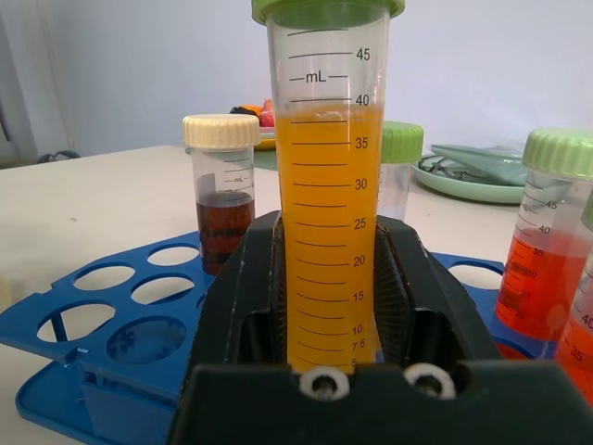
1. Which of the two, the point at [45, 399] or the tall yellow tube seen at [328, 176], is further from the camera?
point at [45, 399]
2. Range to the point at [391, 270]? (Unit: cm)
7.6
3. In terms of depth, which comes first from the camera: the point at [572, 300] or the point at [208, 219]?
point at [572, 300]
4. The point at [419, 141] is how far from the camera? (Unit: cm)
13.1
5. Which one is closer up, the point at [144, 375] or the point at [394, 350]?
point at [394, 350]
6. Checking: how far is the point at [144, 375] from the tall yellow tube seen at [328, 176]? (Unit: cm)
8.6
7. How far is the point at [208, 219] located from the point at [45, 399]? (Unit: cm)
10.1
